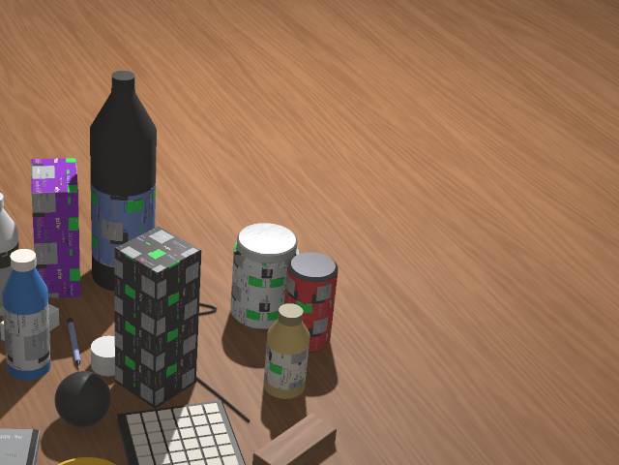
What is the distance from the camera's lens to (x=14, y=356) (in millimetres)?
1502

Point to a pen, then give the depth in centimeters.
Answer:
(73, 341), 158.0 centimeters

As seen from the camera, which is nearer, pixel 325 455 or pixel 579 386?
pixel 325 455

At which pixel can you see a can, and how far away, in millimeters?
(313, 294), 1557 millimeters

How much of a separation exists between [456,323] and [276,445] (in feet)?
1.274

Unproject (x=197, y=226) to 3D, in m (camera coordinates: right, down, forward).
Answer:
(-0.171, -0.010, 1.857)

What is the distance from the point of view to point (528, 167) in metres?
2.109

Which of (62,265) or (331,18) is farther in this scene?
(331,18)

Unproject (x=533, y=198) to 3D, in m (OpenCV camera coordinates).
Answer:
(0.373, -0.057, 2.017)

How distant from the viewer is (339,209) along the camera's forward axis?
1934 mm

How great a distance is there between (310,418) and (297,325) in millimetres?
113

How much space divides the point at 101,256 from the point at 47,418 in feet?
0.943

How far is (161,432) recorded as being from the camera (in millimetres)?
1432

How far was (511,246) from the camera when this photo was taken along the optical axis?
1.882 metres

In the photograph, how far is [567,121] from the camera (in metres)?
2.275

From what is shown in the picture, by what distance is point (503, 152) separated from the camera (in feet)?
7.045

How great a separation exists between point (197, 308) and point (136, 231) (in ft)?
0.723

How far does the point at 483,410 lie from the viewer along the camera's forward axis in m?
1.542

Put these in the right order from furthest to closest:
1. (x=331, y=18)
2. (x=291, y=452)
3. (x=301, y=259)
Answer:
(x=331, y=18)
(x=301, y=259)
(x=291, y=452)
